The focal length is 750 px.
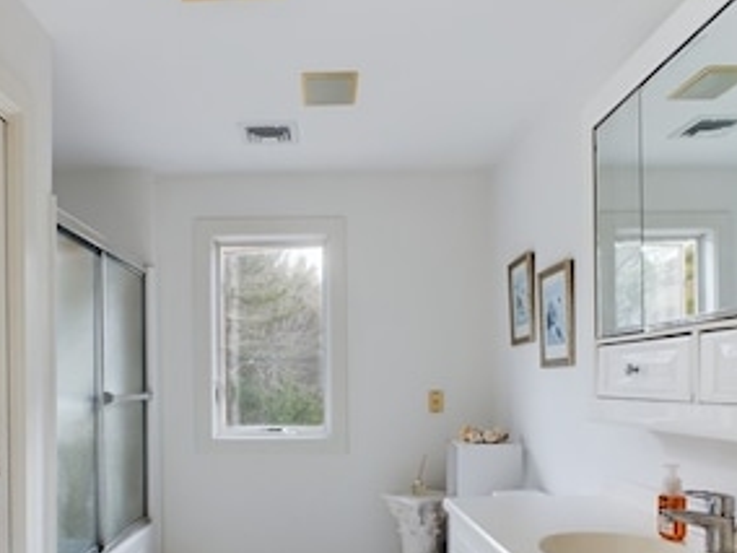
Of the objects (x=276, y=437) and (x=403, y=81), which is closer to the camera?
(x=403, y=81)

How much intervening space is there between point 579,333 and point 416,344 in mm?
1490

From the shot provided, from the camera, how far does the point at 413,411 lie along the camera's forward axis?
4.05 metres

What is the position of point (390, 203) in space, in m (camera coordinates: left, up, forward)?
(-0.10, 0.37, 4.14)

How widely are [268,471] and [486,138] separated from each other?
204 centimetres

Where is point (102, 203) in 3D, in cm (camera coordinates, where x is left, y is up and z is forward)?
(141, 37, 389)

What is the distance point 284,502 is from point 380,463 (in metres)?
0.56

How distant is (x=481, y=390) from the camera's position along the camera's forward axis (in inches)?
160

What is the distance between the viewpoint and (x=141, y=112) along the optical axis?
10.2 feet

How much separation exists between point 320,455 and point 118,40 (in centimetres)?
239

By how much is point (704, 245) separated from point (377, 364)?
2614mm

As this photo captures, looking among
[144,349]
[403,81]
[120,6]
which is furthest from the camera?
[144,349]

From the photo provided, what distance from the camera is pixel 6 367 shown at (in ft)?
6.78

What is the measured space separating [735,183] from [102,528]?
8.88 ft

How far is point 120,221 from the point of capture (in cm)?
387

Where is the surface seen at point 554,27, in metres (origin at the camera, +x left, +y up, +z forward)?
(-0.57, 0.77, 2.53)

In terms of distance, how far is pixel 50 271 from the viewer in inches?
94.3

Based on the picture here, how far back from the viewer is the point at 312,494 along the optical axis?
13.0ft

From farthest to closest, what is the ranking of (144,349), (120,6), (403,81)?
(144,349) → (403,81) → (120,6)

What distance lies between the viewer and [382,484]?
3.99 meters

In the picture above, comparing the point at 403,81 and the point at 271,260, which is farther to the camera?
the point at 271,260

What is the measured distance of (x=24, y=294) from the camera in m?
2.14
